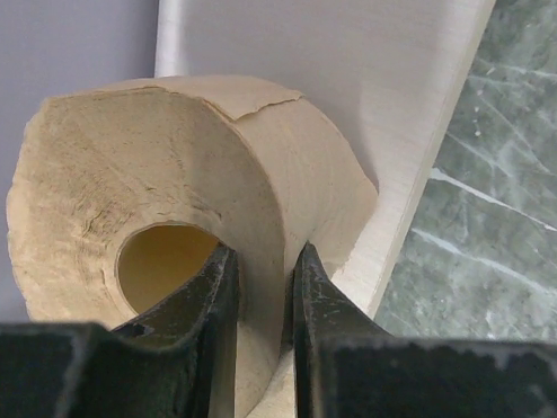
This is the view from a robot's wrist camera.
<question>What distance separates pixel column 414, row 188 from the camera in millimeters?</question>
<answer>205 mm</answer>
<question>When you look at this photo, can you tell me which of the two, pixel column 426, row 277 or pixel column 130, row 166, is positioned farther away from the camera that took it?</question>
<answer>pixel column 426, row 277</answer>
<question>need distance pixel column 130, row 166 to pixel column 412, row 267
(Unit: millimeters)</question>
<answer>212 mm</answer>
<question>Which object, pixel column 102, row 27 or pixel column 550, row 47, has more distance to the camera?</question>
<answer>pixel column 102, row 27</answer>
